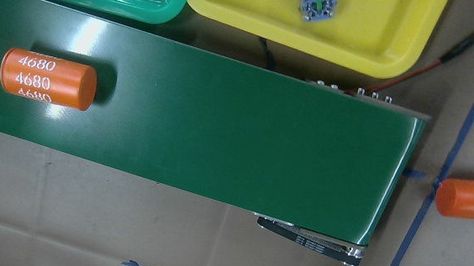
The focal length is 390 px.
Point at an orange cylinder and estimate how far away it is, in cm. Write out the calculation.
Location: (30, 75)
Edges: (42, 100), (53, 57)
Size in the image = √((53 - 42)² + (100 - 57)²) = 44 px
Physical size ≈ 4.4 cm
Distance from the camera = focal length · physical size / size in the image = 390 · 4.4 / 44 = 39.0 cm
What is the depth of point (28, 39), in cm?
39.8
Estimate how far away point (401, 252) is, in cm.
51.1
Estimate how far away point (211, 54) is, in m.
0.385
